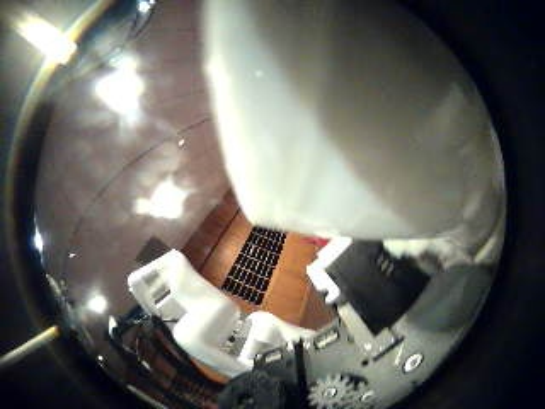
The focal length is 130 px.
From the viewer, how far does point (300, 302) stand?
7.693ft

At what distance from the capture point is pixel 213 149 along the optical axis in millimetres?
2665

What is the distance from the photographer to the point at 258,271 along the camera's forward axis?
271.6 centimetres

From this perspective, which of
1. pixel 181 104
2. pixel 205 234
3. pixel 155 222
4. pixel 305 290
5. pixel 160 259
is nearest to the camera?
pixel 160 259

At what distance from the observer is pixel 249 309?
2.185m

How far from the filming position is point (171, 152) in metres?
1.767

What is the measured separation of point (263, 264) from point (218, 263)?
40.33 inches

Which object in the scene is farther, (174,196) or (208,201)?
(208,201)

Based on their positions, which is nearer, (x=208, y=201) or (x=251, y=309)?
(x=251, y=309)

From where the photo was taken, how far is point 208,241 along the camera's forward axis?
2.955 metres

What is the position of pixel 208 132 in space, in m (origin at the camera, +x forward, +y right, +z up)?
(2.322, -1.288, 1.429)

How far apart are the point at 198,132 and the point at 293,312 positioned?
13.636 ft

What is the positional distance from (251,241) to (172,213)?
1.894 m

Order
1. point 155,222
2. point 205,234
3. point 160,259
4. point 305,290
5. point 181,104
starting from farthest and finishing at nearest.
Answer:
1. point 205,234
2. point 305,290
3. point 155,222
4. point 181,104
5. point 160,259

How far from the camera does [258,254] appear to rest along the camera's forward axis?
2.951 meters

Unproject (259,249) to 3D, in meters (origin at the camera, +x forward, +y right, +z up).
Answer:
(3.030, -0.275, -1.173)

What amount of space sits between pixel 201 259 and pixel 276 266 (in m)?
1.767

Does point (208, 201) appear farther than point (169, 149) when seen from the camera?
Yes

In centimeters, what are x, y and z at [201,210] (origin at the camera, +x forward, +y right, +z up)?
(304.5, -175.1, -23.3)

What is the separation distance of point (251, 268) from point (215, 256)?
2.899 feet

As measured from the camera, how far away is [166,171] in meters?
1.816

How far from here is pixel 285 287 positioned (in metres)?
2.536

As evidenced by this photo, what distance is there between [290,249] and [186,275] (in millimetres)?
3072
